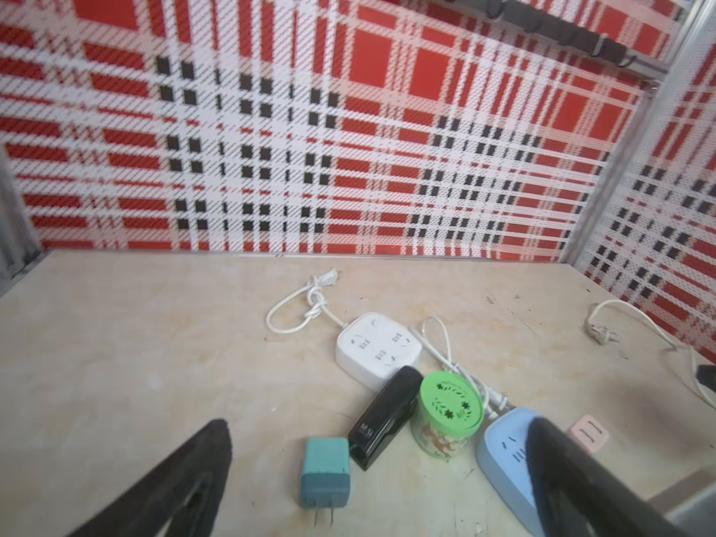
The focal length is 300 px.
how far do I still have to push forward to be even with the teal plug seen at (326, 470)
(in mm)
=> 96
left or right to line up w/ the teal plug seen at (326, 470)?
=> left
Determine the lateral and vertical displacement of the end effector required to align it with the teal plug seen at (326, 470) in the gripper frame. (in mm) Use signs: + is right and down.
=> (-42, 174)
